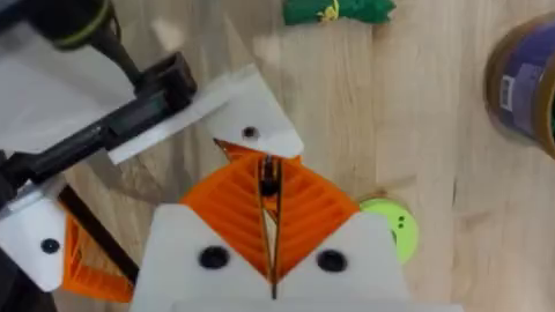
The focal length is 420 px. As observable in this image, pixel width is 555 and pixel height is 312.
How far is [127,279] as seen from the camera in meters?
0.263

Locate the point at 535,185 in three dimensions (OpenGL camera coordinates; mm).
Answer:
(294, -33, -493)

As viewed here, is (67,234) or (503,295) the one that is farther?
(503,295)

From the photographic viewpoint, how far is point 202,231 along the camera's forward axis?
14.9 cm

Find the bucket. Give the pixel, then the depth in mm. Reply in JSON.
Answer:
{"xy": [552, 87], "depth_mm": 342}

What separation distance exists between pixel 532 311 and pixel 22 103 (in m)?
0.626

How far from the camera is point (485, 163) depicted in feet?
1.548

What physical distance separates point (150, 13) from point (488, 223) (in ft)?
1.416

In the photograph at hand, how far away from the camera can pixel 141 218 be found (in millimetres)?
429

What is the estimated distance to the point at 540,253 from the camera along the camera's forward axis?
0.529 m

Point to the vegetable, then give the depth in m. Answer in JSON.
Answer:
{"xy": [338, 6], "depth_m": 0.369}

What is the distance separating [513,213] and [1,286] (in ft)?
5.313

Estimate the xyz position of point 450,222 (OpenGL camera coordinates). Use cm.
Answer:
(19.6, -7.6, -49.1)

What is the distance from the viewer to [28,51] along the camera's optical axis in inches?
4.75

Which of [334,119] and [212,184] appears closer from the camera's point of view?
[212,184]

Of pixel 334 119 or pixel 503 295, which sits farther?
pixel 503 295

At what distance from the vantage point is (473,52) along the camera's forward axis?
1.398ft

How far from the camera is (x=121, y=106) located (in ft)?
0.654

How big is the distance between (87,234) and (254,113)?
124 millimetres
